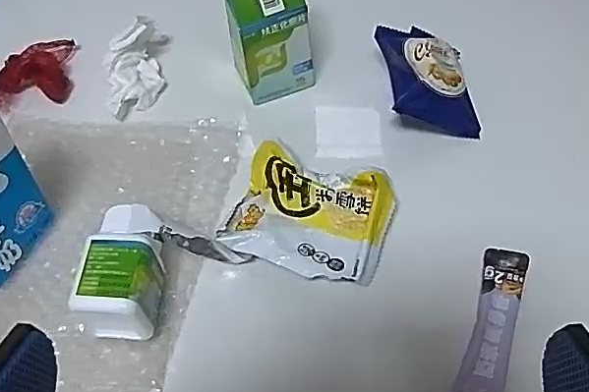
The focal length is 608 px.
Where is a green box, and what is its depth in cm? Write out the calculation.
Position in the image: (271, 23)
Opposite edges: (228, 28), (308, 11)
Size in the image = sqrt((308 - 228)^2 + (28 - 11)^2) = 82 px
Actual size: about 5.3 cm
Depth = focal length * actual size / size in the image = 608 * 5.3 / 82 = 39.3 cm
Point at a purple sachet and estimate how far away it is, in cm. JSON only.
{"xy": [490, 334], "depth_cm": 31.1}
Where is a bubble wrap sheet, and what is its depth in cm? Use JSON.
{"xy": [134, 155], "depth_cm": 40.9}
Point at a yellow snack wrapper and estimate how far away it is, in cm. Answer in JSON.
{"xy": [316, 214], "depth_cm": 35.8}
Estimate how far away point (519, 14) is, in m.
0.486
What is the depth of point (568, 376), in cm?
9.8
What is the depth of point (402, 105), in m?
0.388
